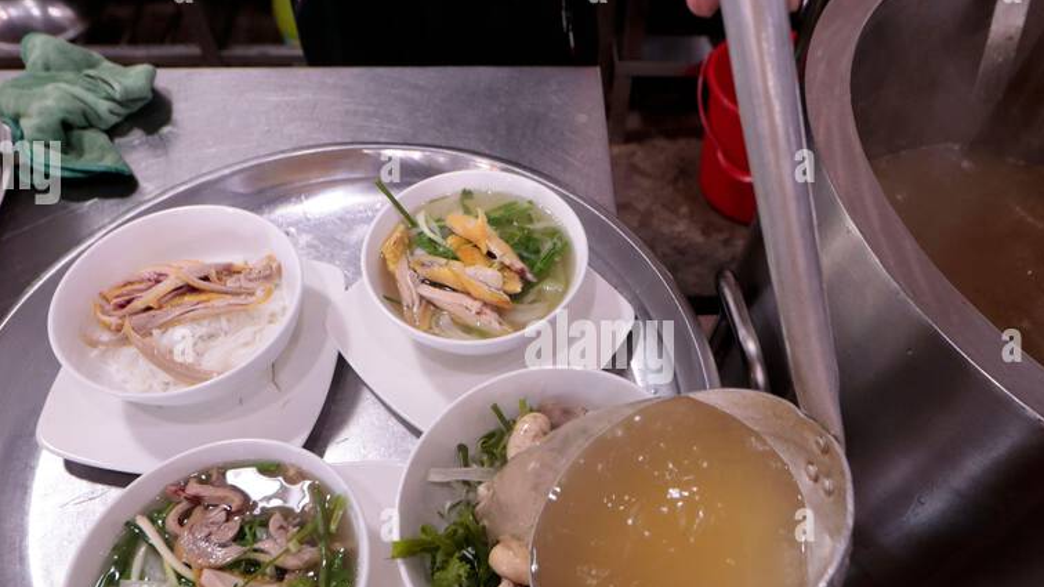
[INFO] point 1003,174 minus the metal ladle near 815,497 depth: 19cm
[INFO] the red plastic bucket depth from viewpoint: 110cm
[INFO] Euclidean the metal ladle near 815,497–the red plastic bucket near 724,141: 77cm
[INFO] distance from camera to point 163,426: 55cm
